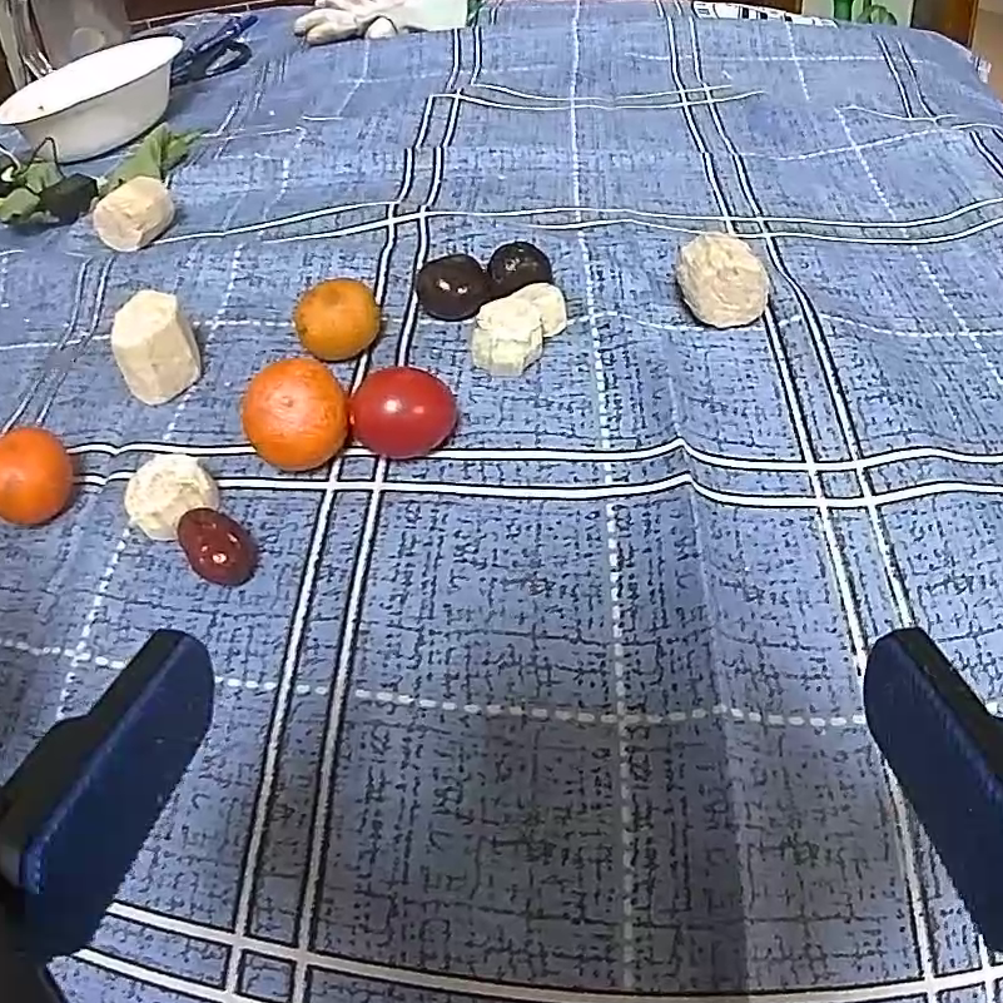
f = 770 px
1. Which way should the larger orange at (293, 413) slide to get farther from the centre of the photo, left or right?
left
2. Turned upside down by a half turn, would the image show the larger orange at (293, 413) in its right half?
yes
